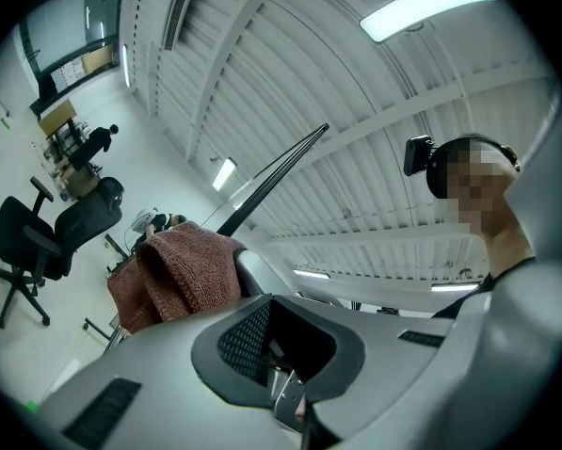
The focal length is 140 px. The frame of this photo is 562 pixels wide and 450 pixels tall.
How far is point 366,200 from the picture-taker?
5.610 ft

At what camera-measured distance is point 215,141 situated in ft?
7.608

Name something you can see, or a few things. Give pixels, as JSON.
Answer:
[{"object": "cloth", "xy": [179, 272]}]

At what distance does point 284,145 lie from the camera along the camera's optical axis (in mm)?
1737

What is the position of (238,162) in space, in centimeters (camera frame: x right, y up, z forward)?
(-79.0, 118.0, 246.6)

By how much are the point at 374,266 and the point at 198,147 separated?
184.78 inches

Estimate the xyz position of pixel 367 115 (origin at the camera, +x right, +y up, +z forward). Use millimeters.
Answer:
(817, 1010, 1007)

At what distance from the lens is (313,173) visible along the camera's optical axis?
186.4cm

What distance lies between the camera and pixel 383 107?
0.880m

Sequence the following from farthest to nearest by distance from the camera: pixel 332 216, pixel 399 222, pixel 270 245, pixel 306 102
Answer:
pixel 270 245, pixel 332 216, pixel 399 222, pixel 306 102

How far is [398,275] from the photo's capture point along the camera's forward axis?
2.413 metres

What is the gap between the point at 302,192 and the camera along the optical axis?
2235 millimetres

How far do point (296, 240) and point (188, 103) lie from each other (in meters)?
3.628

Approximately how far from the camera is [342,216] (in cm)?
217.7

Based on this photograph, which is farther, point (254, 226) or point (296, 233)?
point (254, 226)

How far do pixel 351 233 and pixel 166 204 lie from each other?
390.6cm

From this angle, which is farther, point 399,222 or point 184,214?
point 184,214

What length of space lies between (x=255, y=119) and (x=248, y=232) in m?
2.807
